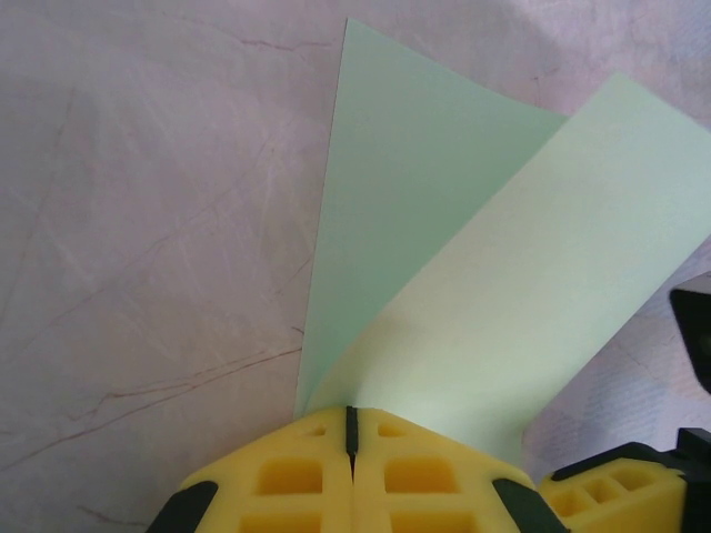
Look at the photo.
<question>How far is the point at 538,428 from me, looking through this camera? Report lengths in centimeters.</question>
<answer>approx. 16.1 cm</answer>
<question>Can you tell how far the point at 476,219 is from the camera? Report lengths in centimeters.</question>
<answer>approx. 10.5 cm</answer>
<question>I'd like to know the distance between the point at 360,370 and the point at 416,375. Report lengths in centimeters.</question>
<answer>approx. 1.6 cm</answer>
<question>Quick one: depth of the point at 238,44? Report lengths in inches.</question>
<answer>approx. 2.6 in</answer>
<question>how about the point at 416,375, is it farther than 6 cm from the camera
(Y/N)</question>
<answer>Y</answer>
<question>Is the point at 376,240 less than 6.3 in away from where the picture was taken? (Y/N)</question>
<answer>Y</answer>
